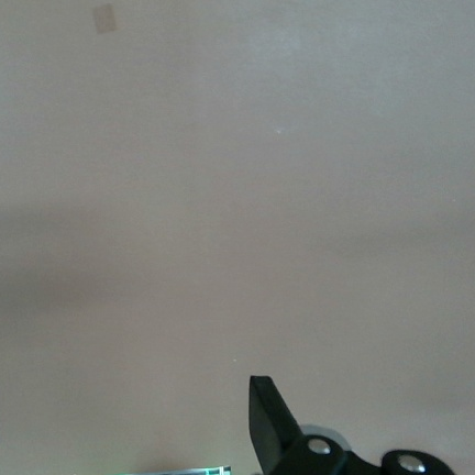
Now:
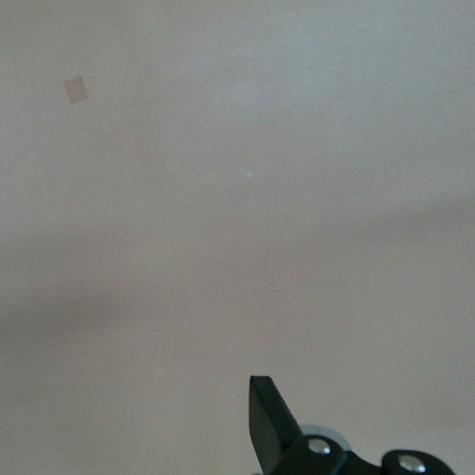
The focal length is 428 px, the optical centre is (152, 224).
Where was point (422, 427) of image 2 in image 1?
[420, 407]
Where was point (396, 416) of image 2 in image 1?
[395, 394]
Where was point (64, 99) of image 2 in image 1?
[90, 27]
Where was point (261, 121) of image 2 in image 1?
[298, 74]
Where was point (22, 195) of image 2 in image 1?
[35, 129]
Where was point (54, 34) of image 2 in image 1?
out of view
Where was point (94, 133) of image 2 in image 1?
[119, 69]
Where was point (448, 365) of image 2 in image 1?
[455, 348]
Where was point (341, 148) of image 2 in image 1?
[379, 112]
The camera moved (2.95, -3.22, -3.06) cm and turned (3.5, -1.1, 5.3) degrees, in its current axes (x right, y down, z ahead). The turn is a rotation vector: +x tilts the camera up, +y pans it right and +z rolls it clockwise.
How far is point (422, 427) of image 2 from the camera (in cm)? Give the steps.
In image 1: (420, 407)
Lens distortion: small
Without the rotation = (420, 407) rotated by (-3.5, 1.1, -5.3) degrees = (457, 414)
Shift in x = 457 - 422 = 35 px
Pixels from centre = 457 - 152 = 305 px
Depth = (focal length * move right - pixels from centre * move ahead) / shift = (428 * 2.95 - 305 * (-3.06)) / 35 = (1262.6 - (-933.3)) / 35 = 2195.9 / 35 = 62.7 cm
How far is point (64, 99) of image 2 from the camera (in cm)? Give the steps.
In image 1: (90, 27)
Lens distortion: small
Without the rotation = (90, 27) rotated by (-3.5, 1.1, -5.3) degrees = (84, 64)
Shift in y = 64 - 99 = -35 px
Pixels from centre = 64 - 224 = -160 px
Depth = (focal length * move down - pixels from centre * move ahead) / shift = (428 * (-3.22) - (-160) * (-3.06)) / (-35) = (-1378.16 - 489.6) / (-35) = -1867.76 / (-35) = 53.4 cm
